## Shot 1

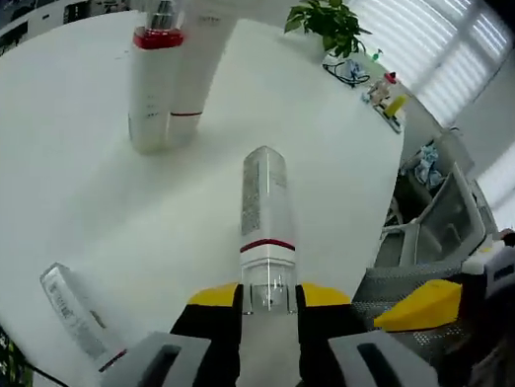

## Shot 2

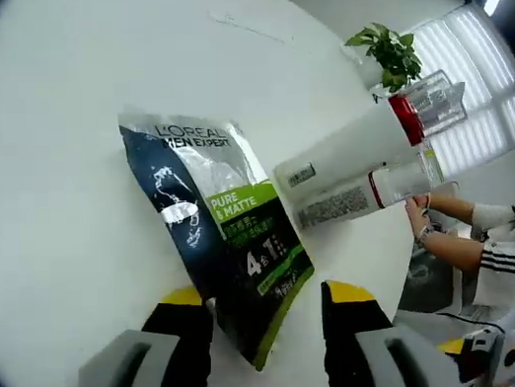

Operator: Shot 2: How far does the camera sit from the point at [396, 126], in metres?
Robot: 0.103 m.
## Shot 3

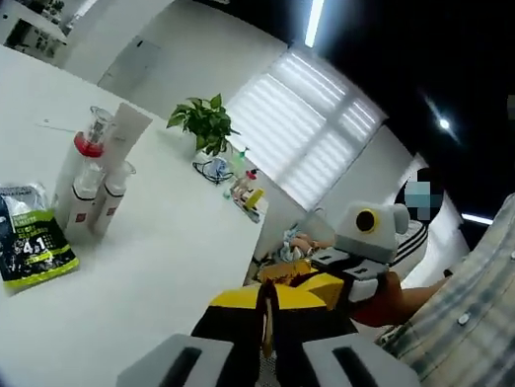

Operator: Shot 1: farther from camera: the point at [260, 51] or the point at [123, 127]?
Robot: The point at [260, 51].
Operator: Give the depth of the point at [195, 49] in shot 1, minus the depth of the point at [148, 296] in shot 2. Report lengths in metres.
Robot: 0.050 m.
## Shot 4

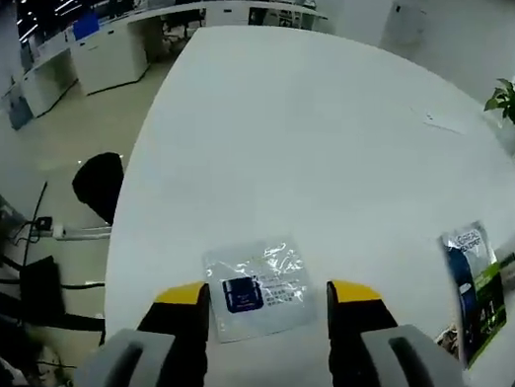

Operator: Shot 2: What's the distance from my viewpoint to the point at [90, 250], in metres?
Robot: 0.088 m.
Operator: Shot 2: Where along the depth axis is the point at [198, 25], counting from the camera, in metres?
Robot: 0.207 m.
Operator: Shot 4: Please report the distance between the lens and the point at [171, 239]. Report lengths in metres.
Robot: 0.138 m.
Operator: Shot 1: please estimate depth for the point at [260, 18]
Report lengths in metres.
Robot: 2.027 m.
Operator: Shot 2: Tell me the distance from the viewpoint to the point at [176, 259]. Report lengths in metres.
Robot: 0.119 m.
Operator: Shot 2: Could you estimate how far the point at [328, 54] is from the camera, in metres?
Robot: 0.577 m.
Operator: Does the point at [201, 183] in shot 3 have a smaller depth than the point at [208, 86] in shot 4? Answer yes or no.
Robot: No.
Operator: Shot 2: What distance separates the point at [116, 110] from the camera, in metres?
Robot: 0.120 m.
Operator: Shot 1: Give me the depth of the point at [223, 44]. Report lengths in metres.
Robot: 0.162 m.
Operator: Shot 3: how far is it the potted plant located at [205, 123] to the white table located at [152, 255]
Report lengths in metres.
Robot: 0.838 m.
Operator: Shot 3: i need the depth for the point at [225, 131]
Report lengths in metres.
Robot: 1.141 m.
